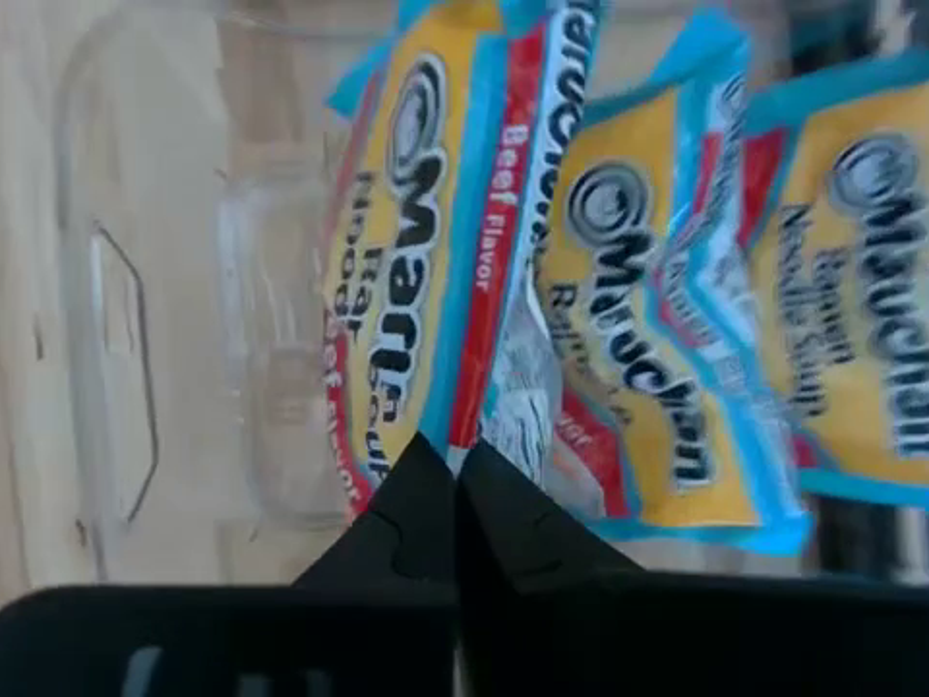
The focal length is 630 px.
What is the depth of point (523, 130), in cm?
10.0
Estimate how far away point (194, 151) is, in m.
0.25
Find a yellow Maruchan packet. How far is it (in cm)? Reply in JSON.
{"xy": [864, 223], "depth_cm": 18.3}
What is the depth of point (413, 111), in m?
0.11
